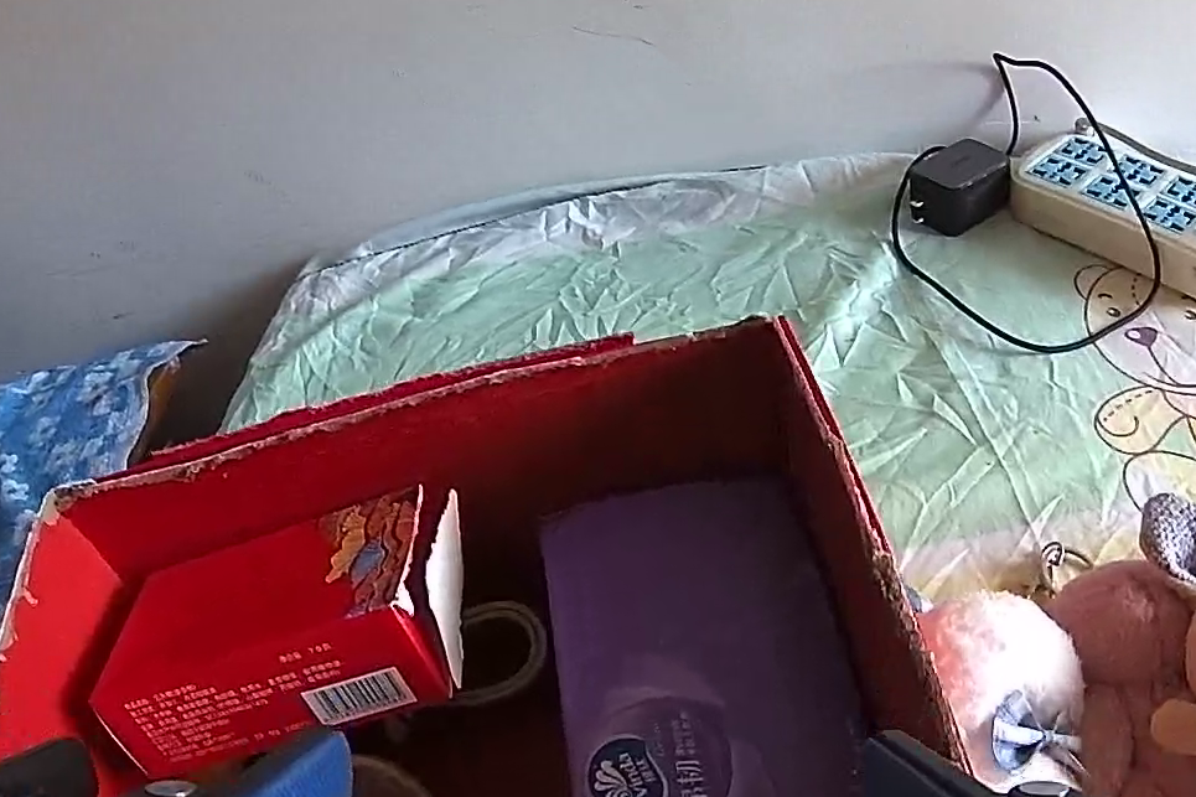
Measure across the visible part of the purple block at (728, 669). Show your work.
True span ~ 9.2 cm
Endpoints: (561, 703), (843, 647)
Apparent span = sqrt((843 - 561)**2 + (703 - 647)**2) = 288 px
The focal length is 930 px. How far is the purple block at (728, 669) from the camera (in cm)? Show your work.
Depth = focal length * true span / apparent span = 930 * 9.2 / 288 = 29.7 cm
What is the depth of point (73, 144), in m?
0.599
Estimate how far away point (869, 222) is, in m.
0.558
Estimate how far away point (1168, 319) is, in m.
0.456
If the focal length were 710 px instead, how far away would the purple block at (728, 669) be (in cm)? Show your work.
Depth = focal length * true span / apparent span = 710 * 9.2 / 288 = 22.7 cm
